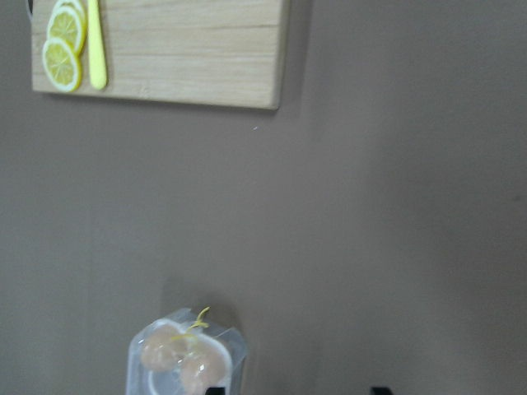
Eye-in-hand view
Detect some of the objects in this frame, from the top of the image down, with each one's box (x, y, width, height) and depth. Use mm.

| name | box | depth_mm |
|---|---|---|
| wooden cutting board | [32, 0, 257, 109] | 328 |
| yellow knife | [87, 0, 20, 90] | 397 |
| lemon slice | [47, 6, 39, 48] | 413 |
| lemon slice | [42, 37, 40, 55] | 429 |
| clear plastic container | [126, 309, 121, 86] | 363 |

